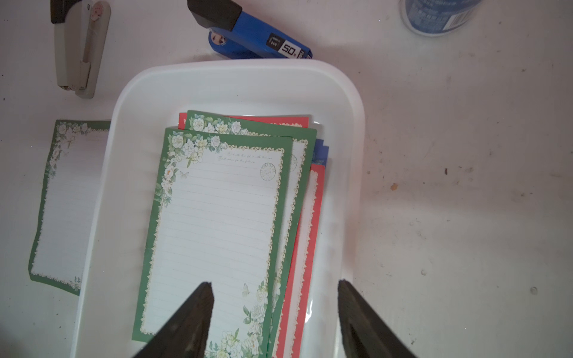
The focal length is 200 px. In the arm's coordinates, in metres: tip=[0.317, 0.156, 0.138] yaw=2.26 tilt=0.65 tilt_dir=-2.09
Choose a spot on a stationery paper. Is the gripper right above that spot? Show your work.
Stationery paper: at (72, 173)
Where the gripper would land: (308, 246)
Error right in the image ≈ -0.382 m
Error up in the image ≈ 0.087 m
Image right, in the arm's axes = (cos(yaw), sin(yaw)) = (cos(2.26), sin(2.26)) = (-0.636, 0.772)
Image up, in the arm's axes = (-sin(yaw), cos(yaw)) = (-0.772, -0.636)
Move = error right · image right + error up · image up = -0.382 · (-0.636, 0.772) + 0.087 · (-0.772, -0.636) = (0.176, -0.350) m
Goal = tip + move = (0.317, 0.156) + (0.176, -0.350) = (0.493, -0.194) m
Distance to move = √(0.176² + (-0.350)²) = 0.392 m
Lined up (within 0.02 m)? 0.392 ≥ 0.02, so no
